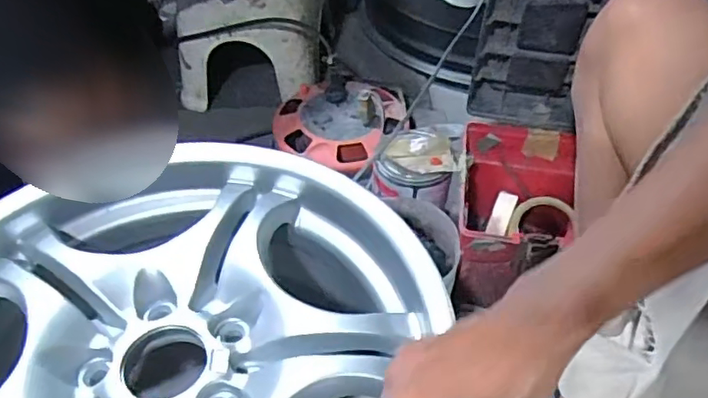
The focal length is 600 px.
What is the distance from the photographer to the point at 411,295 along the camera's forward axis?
0.517 m

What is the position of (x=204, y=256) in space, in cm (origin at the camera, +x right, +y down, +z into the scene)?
(-14.0, 5.4, 55.9)

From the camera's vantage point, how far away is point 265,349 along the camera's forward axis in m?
0.499

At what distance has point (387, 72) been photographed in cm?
106.7

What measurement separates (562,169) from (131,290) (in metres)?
0.555

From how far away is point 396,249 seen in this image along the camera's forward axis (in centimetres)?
53.4

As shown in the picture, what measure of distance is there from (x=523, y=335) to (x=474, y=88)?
0.481 m

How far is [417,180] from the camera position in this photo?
2.408ft

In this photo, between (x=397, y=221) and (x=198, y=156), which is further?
(x=198, y=156)

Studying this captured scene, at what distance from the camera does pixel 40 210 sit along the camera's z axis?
0.572 m

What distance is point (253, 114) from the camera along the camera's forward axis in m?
1.005

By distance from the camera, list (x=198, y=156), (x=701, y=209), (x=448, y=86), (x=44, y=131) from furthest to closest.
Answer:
1. (x=448, y=86)
2. (x=44, y=131)
3. (x=198, y=156)
4. (x=701, y=209)

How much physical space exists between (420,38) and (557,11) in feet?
1.373

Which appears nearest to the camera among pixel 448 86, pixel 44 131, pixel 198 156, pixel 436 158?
pixel 198 156

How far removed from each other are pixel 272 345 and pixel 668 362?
29.5 centimetres

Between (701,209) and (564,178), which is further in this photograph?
(564,178)

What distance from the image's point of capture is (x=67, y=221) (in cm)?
58.5

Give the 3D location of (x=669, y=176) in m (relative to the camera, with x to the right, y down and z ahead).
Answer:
(0.179, -0.013, 0.337)

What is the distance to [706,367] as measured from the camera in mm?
384

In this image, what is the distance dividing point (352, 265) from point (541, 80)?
344 mm

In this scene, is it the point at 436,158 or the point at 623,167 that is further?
the point at 436,158

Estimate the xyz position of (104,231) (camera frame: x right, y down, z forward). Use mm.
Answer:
(-251, 33, 601)

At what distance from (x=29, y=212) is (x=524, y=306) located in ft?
1.531
